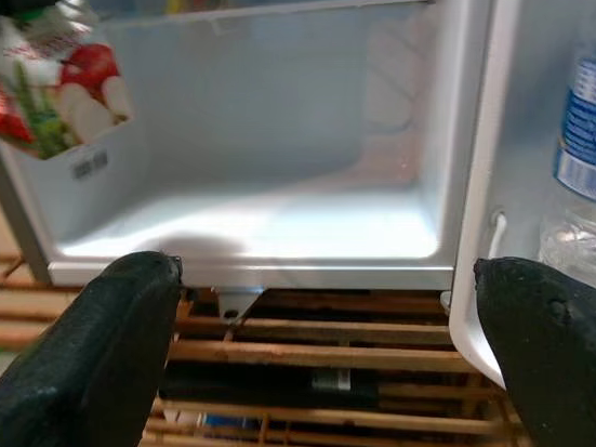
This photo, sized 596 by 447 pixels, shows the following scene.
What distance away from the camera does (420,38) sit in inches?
16.99

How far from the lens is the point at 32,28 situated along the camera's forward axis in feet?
0.802

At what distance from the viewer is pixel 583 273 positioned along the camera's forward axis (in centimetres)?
17.5

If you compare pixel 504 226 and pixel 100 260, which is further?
pixel 100 260

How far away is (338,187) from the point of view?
48.3 cm

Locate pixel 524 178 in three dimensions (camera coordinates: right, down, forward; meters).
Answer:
(0.099, -0.020, 0.191)

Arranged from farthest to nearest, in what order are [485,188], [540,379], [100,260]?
[100,260]
[485,188]
[540,379]

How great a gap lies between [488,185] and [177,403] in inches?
19.33

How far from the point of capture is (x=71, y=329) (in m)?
0.064

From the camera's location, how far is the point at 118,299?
0.071m

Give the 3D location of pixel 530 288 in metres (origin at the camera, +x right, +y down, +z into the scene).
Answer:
(0.042, 0.012, 0.079)

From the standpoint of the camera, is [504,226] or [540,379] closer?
[540,379]

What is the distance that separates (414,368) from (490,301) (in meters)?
0.257

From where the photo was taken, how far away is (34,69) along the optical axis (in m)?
0.247

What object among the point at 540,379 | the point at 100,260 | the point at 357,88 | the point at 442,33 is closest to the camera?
the point at 540,379

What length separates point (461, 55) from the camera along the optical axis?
0.278m

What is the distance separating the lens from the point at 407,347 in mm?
344

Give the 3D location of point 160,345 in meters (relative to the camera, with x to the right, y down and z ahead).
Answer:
(-0.027, 0.024, 0.085)

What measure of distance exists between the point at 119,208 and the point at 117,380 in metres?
0.440

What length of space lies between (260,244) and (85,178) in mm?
198

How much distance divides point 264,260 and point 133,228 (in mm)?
147

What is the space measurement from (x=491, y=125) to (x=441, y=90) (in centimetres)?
16.2

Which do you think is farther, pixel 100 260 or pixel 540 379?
pixel 100 260
